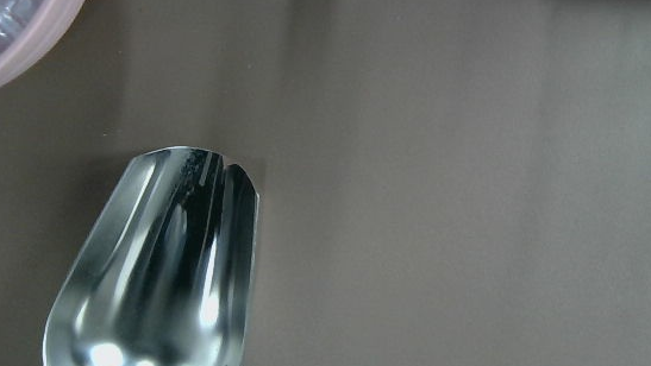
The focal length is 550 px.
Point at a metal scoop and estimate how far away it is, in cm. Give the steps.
Location: (145, 330)
Endpoints: (65, 281), (246, 301)
Apparent size = sqrt((246 - 65)^2 + (301 - 281)^2) = 182 px
Physical size ≈ 9.1 cm
Distance from the camera = focal length * physical size / apparent size = 550 * 9.1 / 182 = 27.5 cm
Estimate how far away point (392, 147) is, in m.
0.315
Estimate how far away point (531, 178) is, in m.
0.320
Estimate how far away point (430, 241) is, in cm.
31.8
